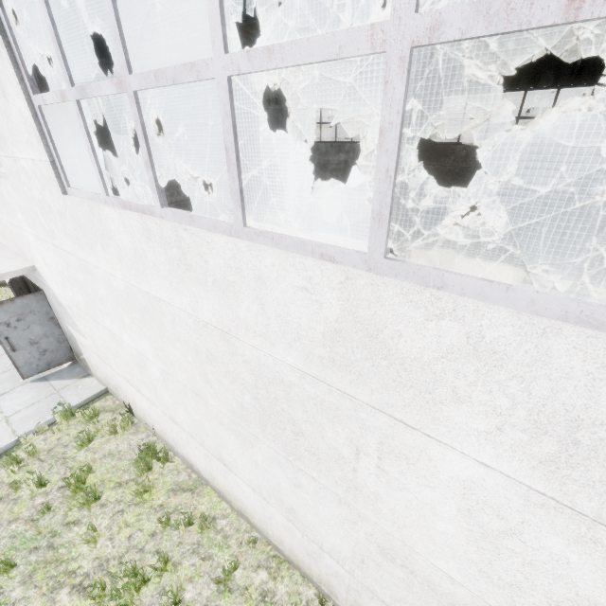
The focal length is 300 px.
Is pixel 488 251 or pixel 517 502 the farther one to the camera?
pixel 488 251

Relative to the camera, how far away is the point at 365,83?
52.3ft

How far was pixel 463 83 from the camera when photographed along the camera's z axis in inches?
534

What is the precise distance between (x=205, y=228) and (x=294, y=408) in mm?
1738

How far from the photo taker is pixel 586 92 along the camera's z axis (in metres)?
28.8

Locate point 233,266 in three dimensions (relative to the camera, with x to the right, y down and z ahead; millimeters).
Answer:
(-553, -290, 2406)

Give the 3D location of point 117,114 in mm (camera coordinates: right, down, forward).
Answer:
(-7312, -7462, 11969)

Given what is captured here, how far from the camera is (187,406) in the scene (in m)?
4.46

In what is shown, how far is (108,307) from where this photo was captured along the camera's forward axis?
4809 mm

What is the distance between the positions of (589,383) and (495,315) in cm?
44

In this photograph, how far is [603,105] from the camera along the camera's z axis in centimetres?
1140

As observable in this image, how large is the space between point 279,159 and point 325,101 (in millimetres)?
4237

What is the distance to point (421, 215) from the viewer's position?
55.5 feet

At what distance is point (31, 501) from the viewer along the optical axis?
5336 mm

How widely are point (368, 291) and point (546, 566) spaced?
6.27 feet

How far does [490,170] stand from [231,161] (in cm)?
1624

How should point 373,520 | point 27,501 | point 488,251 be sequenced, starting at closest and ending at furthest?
point 373,520, point 27,501, point 488,251

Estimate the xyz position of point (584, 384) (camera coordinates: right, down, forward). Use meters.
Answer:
(1.18, 0.34, 1.27)

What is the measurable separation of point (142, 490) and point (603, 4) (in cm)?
718

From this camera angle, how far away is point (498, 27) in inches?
41.2

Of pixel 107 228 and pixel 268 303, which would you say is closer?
pixel 268 303

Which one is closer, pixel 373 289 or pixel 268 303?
pixel 373 289

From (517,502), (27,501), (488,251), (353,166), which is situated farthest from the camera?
(353,166)
